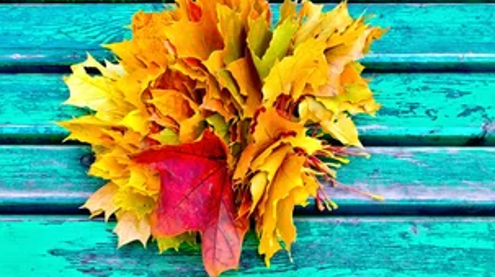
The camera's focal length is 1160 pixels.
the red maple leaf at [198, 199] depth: 1091 mm
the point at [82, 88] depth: 1175 mm
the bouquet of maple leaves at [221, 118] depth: 1127 mm
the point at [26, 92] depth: 1248 mm
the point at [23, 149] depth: 1213 mm
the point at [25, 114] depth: 1229 mm
